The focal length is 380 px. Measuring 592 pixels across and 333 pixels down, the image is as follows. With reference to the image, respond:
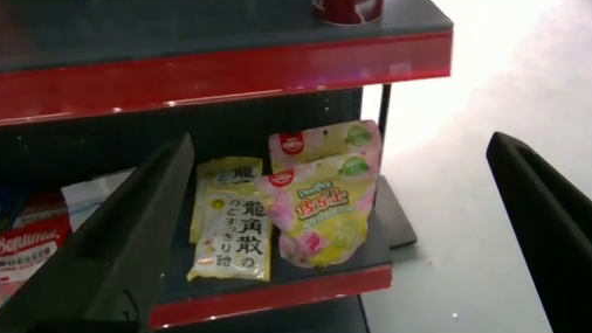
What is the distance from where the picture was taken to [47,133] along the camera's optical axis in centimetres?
73.5

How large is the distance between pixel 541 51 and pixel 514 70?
0.277 metres

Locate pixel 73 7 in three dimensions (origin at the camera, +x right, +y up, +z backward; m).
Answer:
(-0.224, 0.161, -0.394)

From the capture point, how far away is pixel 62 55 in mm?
316

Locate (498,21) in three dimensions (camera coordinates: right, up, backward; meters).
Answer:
(1.209, 0.862, -2.223)

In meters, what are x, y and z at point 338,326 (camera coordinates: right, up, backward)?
(0.110, -0.404, -0.977)

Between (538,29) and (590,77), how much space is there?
0.446 meters

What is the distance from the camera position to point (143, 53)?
31.0cm

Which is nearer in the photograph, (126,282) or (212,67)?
(126,282)

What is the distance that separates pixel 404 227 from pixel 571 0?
7.269ft

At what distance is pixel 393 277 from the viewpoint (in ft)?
3.986

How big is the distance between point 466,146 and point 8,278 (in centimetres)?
153.8

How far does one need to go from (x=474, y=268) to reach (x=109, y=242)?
1.347 metres

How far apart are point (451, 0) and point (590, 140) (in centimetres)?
123.2

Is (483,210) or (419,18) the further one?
(483,210)

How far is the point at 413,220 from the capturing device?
1354mm

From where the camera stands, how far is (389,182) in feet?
4.793

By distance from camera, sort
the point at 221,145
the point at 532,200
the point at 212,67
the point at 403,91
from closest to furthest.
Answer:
the point at 532,200, the point at 212,67, the point at 221,145, the point at 403,91

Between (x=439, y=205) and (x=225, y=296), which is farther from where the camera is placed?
(x=439, y=205)

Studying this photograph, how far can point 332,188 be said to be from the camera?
1.865 feet

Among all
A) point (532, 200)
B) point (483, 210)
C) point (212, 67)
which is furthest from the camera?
point (483, 210)

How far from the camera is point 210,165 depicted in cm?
80.9

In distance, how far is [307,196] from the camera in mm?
566
